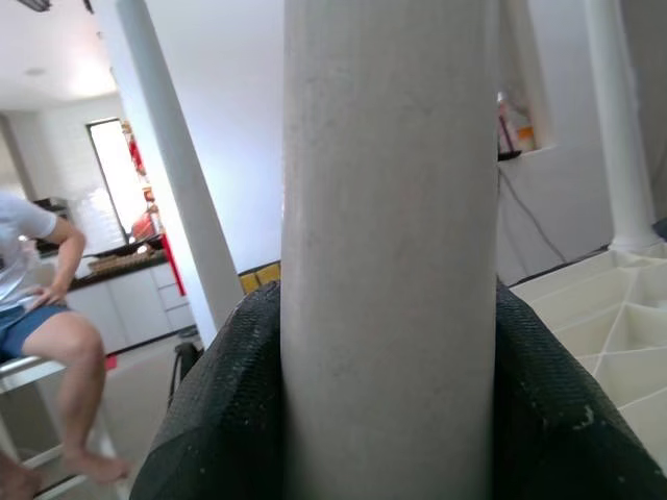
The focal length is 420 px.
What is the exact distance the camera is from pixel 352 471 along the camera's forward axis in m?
0.058

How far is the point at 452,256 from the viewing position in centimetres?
5.6

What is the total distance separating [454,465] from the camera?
0.059 metres

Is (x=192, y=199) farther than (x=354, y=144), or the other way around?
(x=192, y=199)

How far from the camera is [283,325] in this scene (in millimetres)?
63

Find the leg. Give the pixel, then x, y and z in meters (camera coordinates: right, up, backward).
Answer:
(389, 250), at (0.007, 0.000, -0.055)

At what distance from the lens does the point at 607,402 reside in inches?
2.21

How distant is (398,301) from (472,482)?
3.0cm

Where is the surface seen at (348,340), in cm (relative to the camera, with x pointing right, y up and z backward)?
(0.2, -1.2, -5.6)

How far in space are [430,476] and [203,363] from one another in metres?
0.037

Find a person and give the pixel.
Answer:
[38, 311]

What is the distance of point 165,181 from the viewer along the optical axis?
0.436 metres

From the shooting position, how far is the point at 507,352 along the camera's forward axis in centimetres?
6.3

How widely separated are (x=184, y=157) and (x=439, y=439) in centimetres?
44.4

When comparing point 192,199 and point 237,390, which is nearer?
point 237,390

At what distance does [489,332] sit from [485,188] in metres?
0.021

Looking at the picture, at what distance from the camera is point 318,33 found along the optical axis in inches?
2.30

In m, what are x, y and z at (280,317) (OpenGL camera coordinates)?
(-0.009, -0.012, -0.071)
